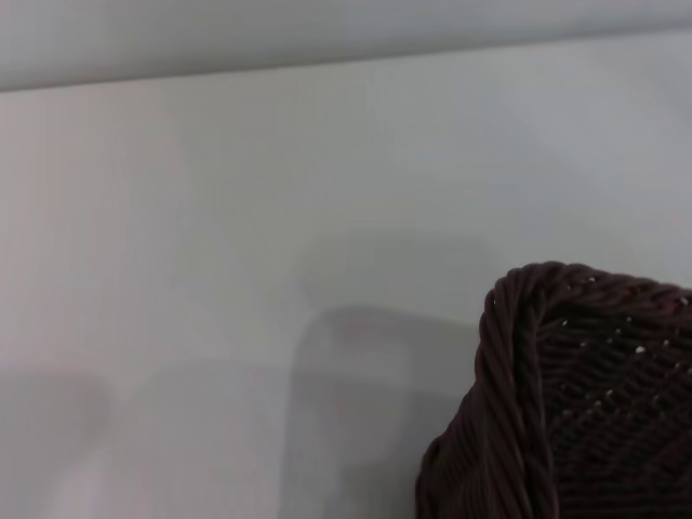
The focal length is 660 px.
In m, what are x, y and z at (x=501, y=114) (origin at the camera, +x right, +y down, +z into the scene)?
(0.091, -0.083, 0.370)

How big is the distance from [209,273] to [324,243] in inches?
2.17

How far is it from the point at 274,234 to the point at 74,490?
132 millimetres

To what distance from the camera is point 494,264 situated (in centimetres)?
30.5

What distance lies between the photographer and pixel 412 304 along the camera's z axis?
0.289m

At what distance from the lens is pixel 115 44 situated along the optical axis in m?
0.333

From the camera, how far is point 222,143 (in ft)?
1.072

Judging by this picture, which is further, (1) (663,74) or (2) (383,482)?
(1) (663,74)

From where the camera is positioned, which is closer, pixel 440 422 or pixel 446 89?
pixel 440 422

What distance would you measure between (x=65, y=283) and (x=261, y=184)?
99 mm

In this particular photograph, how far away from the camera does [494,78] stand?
388 millimetres

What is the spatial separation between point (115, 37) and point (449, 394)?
235mm

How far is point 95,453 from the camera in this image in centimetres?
23.4

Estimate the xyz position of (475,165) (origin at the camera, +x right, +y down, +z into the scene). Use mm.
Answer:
(71, -50, 344)

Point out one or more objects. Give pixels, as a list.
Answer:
- basket (562,400)

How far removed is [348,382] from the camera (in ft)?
0.861

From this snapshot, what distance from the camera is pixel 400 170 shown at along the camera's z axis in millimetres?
337
